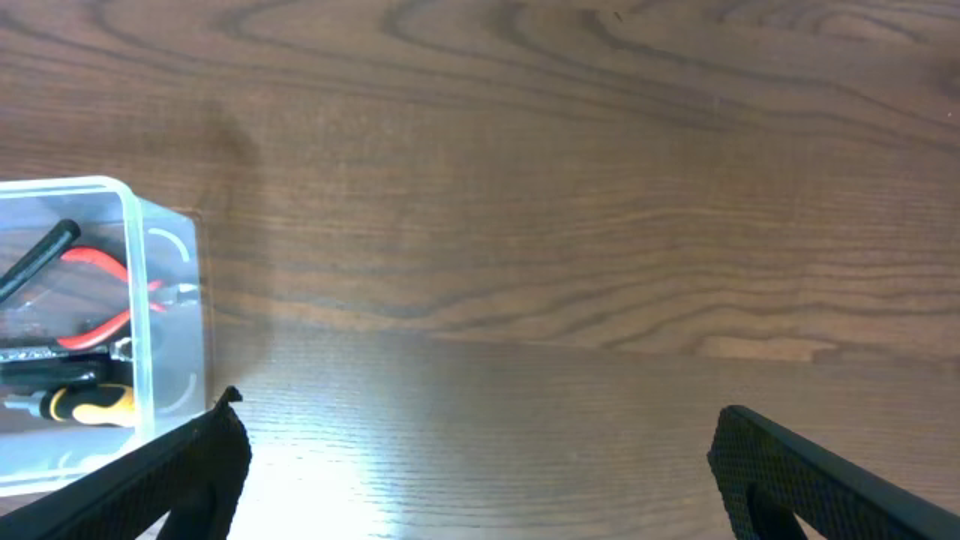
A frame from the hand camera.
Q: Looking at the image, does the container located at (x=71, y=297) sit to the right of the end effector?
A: Nope
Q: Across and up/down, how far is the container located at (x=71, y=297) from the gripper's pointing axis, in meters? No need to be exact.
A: Aligning the claw with the container located at (x=71, y=297) in the tool frame takes 0.33 meters left and 0.11 meters down.
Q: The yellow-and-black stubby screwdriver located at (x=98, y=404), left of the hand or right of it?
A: Left, that's it.
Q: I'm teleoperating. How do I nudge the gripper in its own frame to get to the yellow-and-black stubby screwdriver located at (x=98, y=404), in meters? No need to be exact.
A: Move 0.28 meters left, 0.16 meters down and 0.20 meters forward.
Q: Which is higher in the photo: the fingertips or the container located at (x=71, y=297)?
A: In the photo, the container located at (x=71, y=297) appears higher than the fingertips.
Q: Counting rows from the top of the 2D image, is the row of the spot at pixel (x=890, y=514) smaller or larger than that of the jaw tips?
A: The row number is larger for the spot at pixel (x=890, y=514).
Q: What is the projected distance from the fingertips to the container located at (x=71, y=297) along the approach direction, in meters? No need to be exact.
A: Close to 0.27 meters.
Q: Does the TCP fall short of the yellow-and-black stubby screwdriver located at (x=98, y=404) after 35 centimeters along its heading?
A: Nope
